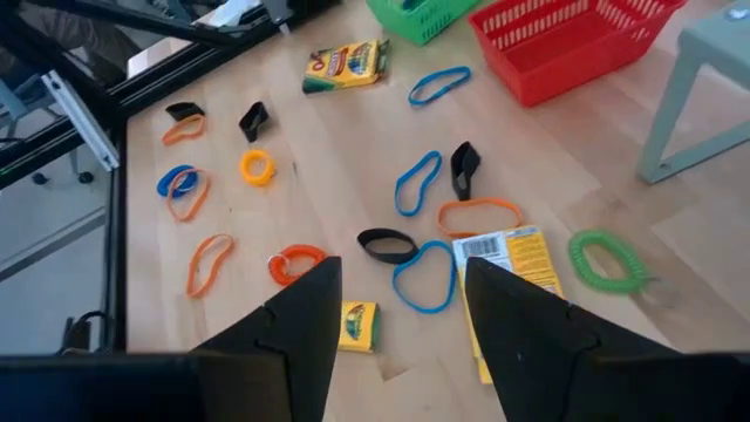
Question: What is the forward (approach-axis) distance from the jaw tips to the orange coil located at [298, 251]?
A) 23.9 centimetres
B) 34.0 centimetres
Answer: A) 23.9 centimetres

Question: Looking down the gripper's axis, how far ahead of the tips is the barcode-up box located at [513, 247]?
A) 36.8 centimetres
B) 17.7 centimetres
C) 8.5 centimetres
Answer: B) 17.7 centimetres

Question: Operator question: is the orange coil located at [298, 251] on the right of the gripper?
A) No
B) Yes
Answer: A) No

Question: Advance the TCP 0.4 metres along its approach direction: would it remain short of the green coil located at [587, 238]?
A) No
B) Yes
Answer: A) No

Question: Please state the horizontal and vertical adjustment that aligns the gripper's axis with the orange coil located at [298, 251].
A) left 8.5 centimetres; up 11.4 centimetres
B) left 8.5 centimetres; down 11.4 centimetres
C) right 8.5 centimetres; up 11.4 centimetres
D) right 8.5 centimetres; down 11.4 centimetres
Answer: B) left 8.5 centimetres; down 11.4 centimetres

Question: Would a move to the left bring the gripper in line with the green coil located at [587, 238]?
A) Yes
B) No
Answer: B) No

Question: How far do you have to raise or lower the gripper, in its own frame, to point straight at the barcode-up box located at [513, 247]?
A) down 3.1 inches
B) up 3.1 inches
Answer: A) down 3.1 inches

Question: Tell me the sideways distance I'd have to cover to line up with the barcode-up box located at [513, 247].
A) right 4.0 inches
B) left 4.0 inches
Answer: A) right 4.0 inches

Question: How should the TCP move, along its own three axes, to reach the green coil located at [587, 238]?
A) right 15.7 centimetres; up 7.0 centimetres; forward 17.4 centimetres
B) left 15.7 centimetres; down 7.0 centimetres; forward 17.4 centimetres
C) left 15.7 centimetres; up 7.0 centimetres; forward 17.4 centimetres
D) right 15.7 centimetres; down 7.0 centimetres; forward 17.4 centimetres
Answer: D) right 15.7 centimetres; down 7.0 centimetres; forward 17.4 centimetres

